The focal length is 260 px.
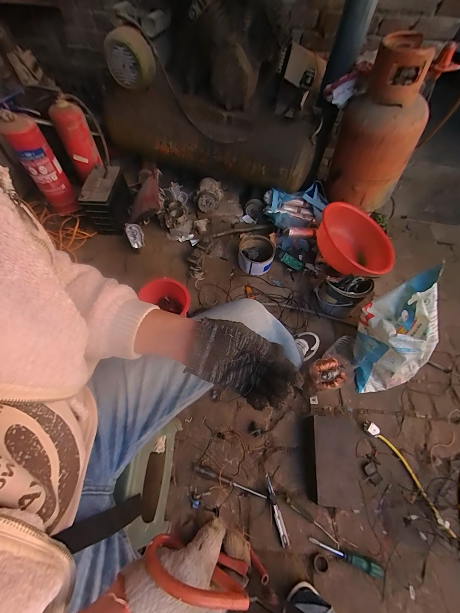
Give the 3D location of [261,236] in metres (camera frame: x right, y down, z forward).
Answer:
(0.136, -0.298, 1.092)

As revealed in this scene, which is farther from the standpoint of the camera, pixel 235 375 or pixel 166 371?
pixel 166 371

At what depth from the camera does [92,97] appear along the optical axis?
1.297 m

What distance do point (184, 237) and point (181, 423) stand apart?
2.580 ft

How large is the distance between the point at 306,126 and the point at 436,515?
1.316m

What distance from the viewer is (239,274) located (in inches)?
43.61

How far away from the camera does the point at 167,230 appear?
1173mm

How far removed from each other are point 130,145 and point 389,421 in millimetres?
1488

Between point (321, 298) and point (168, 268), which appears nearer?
point (321, 298)

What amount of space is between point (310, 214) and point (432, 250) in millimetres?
626

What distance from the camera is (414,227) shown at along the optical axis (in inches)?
51.61

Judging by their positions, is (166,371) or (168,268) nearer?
(166,371)

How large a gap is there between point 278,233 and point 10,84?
3.806 ft

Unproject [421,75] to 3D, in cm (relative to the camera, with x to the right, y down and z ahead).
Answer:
(68.6, -82.7, 91.3)

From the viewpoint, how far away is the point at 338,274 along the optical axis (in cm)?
108.1

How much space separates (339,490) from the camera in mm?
685

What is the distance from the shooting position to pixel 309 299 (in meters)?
1.048

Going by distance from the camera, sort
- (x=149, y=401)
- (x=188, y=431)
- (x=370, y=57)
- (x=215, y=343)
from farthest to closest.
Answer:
(x=370, y=57) > (x=188, y=431) > (x=149, y=401) > (x=215, y=343)

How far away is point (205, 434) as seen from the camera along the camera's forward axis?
78.1cm

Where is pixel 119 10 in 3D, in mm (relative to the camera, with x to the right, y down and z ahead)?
(-357, -962, 829)

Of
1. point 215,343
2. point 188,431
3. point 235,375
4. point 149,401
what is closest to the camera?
point 215,343

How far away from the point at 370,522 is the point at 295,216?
1143mm

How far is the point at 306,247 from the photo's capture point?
114.3 centimetres
